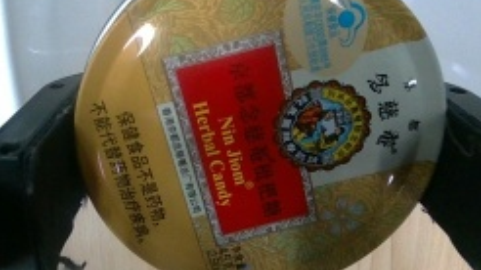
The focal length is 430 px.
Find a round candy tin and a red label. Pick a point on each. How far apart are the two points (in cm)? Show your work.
Round candy tin: at (262, 102), depth ≈ 7.5 cm
Red label: at (231, 85), depth ≈ 7.4 cm
Difference across the image ≈ 0.6 cm
Depth difference = 7.5 − 7.4 = 0.1 cm
Distance = √(difference across the image² + depth difference²) = √(0.6² + 0.1²) = 0.6 cm
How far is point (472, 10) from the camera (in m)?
0.240
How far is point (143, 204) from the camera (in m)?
0.080
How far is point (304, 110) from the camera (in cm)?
7.5
